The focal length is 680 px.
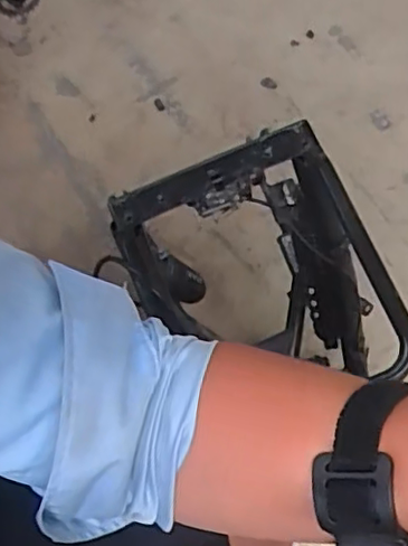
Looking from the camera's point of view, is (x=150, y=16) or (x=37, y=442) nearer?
(x=37, y=442)

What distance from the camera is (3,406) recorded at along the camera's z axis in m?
0.30

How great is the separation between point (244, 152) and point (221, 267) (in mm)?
498

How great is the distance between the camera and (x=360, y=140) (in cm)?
118.7

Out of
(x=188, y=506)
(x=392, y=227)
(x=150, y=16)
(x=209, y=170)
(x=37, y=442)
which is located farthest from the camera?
(x=150, y=16)

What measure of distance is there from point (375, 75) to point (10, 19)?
667 millimetres

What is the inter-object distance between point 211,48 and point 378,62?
0.30 meters

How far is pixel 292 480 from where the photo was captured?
304 mm

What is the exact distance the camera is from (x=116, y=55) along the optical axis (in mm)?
1276

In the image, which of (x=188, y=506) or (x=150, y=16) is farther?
(x=150, y=16)

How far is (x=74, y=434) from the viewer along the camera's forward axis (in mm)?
301

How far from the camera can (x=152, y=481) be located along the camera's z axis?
0.33 m

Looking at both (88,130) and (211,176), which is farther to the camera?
(88,130)

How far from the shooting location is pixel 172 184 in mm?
641

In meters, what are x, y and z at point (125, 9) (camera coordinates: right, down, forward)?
(-0.140, -0.475, 1.295)

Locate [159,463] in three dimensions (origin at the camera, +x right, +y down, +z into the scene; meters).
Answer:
(-0.022, 0.092, 0.324)

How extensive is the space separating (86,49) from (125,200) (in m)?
0.71

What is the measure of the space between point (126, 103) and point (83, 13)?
0.19 meters

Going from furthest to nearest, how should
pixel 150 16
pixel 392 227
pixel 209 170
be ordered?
pixel 150 16
pixel 392 227
pixel 209 170

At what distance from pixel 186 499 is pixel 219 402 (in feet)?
0.18

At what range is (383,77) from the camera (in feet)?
4.08

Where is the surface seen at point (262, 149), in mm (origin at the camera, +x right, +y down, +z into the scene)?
(54, -114, 641)

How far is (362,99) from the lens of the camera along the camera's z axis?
122.2 centimetres
